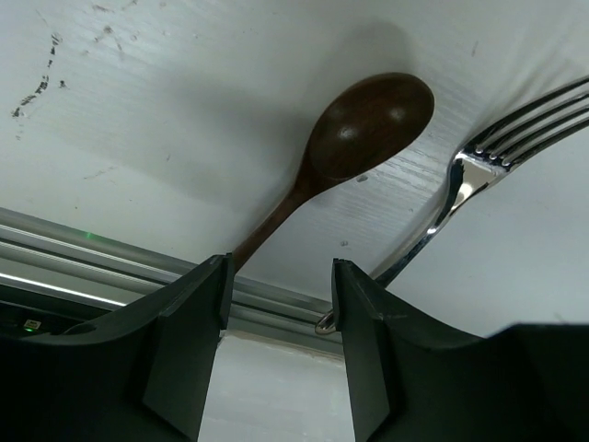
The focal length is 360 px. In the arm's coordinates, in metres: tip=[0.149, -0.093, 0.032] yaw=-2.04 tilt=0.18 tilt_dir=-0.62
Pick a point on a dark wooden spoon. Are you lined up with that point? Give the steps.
Dark wooden spoon: at (383, 112)
Spot straight below the gripper: (280, 232)
Error right in the image: about 0.035 m
Error up in the image: about 0.062 m
Image right, in the arm's axes = (cos(yaw), sin(yaw)) = (cos(-2.04), sin(-2.04)) = (-0.452, -0.892)
Image up, in the arm's axes = (-sin(yaw), cos(yaw)) = (0.892, -0.452)
Move = error right * image right + error up * image up = 0.035 * (-0.452, -0.892) + 0.062 * (0.892, -0.452) = (0.039, -0.059) m
Target = tip + move = (0.149, -0.093) + (0.039, -0.059) = (0.188, -0.152) m
Distance to move = sqrt(0.039^2 + (-0.059)^2) = 0.071 m
Lined up (within 0.02 m)? 0.071 >= 0.02, so no
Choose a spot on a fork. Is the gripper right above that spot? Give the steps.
Fork: at (522, 133)
Spot straight below the gripper: (280, 232)
Error right in the image: about 0.093 m
Error up in the image: about 0.048 m
Image right, in the arm's axes = (cos(yaw), sin(yaw)) = (cos(-2.04), sin(-2.04)) = (-0.452, -0.892)
Image up, in the arm's axes = (-sin(yaw), cos(yaw)) = (0.892, -0.452)
Move = error right * image right + error up * image up = 0.093 * (-0.452, -0.892) + 0.048 * (0.892, -0.452) = (0.001, -0.105) m
Target = tip + move = (0.149, -0.093) + (0.001, -0.105) = (0.150, -0.198) m
Distance to move = sqrt(0.001^2 + (-0.105)^2) = 0.105 m
Lined up (within 0.02 m)? 0.105 >= 0.02, so no
